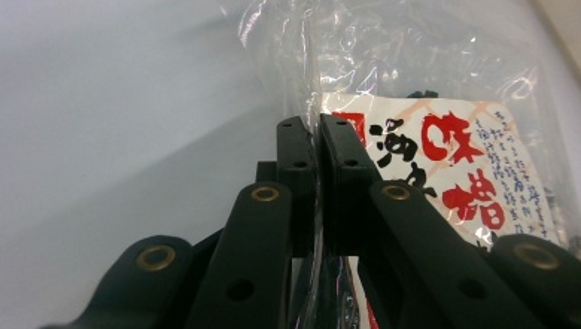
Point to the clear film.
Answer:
[318,130]

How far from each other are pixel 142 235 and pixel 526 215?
5.66 inches

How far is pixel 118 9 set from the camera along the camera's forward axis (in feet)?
0.378

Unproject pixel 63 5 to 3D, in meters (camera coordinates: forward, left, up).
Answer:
(0.109, 0.078, 0.055)

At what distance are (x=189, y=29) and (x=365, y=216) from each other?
0.098 m

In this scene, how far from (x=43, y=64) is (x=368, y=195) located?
4.35 inches

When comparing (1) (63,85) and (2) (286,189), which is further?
(1) (63,85)

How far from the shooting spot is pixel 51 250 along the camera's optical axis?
0.096 meters

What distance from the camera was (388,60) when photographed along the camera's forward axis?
5.79 inches

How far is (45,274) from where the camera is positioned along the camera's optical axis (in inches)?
3.71

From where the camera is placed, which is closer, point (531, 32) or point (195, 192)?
point (195, 192)

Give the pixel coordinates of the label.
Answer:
(438,165)

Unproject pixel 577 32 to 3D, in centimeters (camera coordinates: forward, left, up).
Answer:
(18.5, -16.6, 7.7)

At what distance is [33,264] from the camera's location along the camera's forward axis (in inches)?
3.69

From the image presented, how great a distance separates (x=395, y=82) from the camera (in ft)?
0.473

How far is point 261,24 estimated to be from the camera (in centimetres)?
12.6

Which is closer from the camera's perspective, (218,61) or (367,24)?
(218,61)

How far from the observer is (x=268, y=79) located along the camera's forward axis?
0.123m
